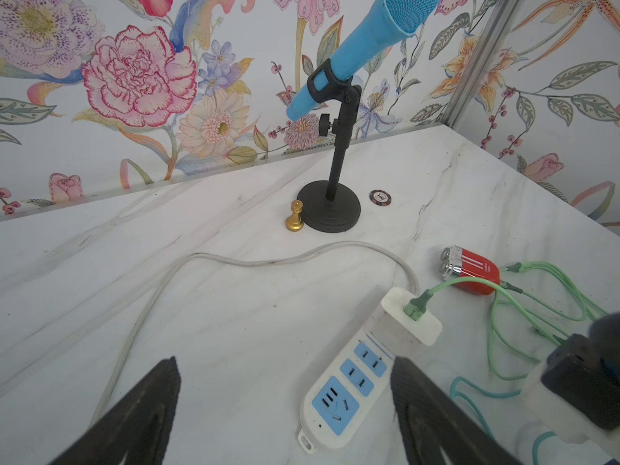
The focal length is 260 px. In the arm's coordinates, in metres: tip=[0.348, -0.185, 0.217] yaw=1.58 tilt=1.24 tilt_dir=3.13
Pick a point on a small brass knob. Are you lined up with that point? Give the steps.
Small brass knob: at (293, 223)
Going straight down, the gripper lands at: (271, 449)
Offset right in the picture ≈ 0.025 m
Offset up in the picture ≈ 0.261 m
Picture right, in the arm's axes = (cos(yaw), sin(yaw)) = (cos(1.58), sin(1.58)) = (-0.009, 1.000)
Picture up, in the arm's axes = (-sin(yaw), cos(yaw)) = (-1.000, -0.009)
Move = offset right × picture right + offset up × picture up = 0.025 × (-0.009, 1.000) + 0.261 × (-1.000, -0.009) = (-0.261, 0.023) m
Target = tip + move = (0.348, -0.185) + (-0.261, 0.023) = (0.087, -0.162) m
Distance to move = √((-0.261)² + 0.023²) = 0.262 m
Lined up (within 0.02 m)? 0.262 ≥ 0.02, so no
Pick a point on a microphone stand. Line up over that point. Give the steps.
Microphone stand: at (329, 214)
Going straight down, the gripper lands at: (271, 449)
Offset right in the picture ≈ 0.084 m
Offset up in the picture ≈ 0.280 m
Picture right, in the arm's axes = (cos(yaw), sin(yaw)) = (cos(1.58), sin(1.58)) = (-0.009, 1.000)
Picture up, in the arm's axes = (-sin(yaw), cos(yaw)) = (-1.000, -0.009)
Move = offset right × picture right + offset up × picture up = 0.084 × (-0.009, 1.000) + 0.280 × (-1.000, -0.009) = (-0.281, 0.081) m
Target = tip + move = (0.348, -0.185) + (-0.281, 0.081) = (0.067, -0.104) m
Distance to move = √((-0.281)² + 0.081²) = 0.292 m
Already lined up (within 0.02 m)? 0.292 ≥ 0.02, so no
